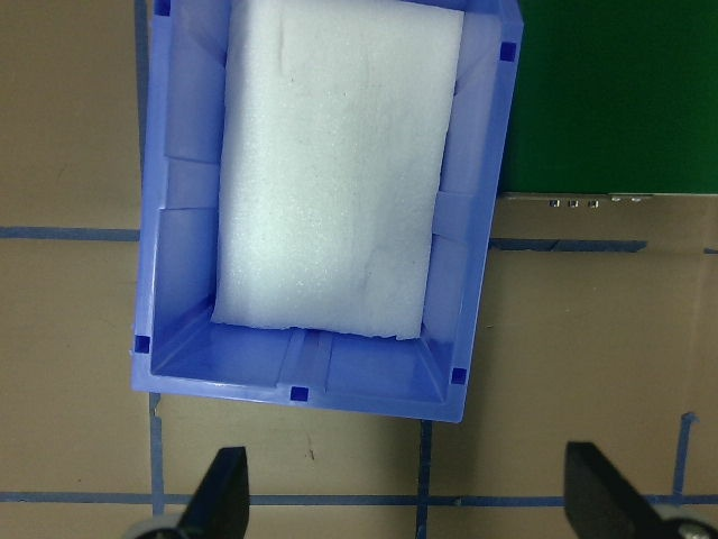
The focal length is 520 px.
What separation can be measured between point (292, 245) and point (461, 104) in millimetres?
162

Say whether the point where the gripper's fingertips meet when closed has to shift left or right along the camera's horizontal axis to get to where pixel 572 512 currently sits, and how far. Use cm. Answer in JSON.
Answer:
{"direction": "right", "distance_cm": 4.5}

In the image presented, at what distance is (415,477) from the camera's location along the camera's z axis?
474mm

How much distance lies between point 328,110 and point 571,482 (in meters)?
0.320

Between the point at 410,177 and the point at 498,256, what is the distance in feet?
0.359

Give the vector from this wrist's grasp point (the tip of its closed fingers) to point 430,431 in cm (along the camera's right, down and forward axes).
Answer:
(4.9, 8.7, 30.8)

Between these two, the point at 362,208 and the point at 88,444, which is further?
the point at 88,444

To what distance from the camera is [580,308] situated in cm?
45.6

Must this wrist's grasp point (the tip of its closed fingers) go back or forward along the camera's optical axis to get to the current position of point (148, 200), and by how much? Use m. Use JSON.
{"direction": "forward", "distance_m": 0.135}

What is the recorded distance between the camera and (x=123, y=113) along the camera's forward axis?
0.419 metres

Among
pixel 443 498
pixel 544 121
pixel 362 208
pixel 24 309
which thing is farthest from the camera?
pixel 443 498

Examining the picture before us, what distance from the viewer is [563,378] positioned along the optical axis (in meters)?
0.465

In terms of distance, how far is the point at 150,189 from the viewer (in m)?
0.294

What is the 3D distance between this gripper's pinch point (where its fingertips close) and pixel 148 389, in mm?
206

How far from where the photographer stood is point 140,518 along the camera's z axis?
0.471m

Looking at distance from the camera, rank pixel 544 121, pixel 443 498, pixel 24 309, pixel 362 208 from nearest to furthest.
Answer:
1. pixel 544 121
2. pixel 362 208
3. pixel 24 309
4. pixel 443 498

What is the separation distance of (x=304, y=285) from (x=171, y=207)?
5.23 inches

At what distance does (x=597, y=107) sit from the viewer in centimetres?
36.0

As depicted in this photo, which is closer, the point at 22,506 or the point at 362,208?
the point at 362,208

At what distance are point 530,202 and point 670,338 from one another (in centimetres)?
17.9

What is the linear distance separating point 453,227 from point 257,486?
302mm

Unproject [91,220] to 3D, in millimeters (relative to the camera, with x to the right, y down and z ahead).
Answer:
(-224, -42, 431)

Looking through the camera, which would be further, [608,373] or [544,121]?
[608,373]

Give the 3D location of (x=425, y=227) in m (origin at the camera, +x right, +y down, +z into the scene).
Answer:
(0.050, -0.035, 0.408)

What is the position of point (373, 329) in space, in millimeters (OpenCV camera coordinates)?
(9, 47, 418)

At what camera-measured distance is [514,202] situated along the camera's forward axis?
0.441 meters

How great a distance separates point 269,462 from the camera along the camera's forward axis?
1.534 ft
